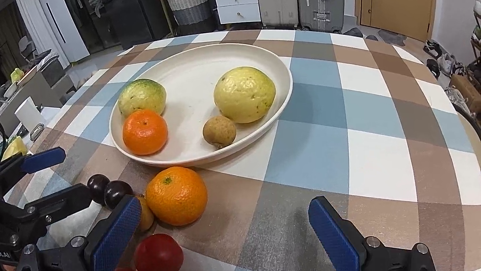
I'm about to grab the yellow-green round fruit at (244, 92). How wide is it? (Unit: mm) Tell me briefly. Something like 46 mm.
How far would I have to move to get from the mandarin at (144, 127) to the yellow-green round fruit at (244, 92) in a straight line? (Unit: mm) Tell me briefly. Approximately 85 mm.
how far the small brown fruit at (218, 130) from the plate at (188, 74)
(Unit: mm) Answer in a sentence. It's about 139 mm.
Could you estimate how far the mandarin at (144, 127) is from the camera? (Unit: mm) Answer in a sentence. It's about 160 mm away.
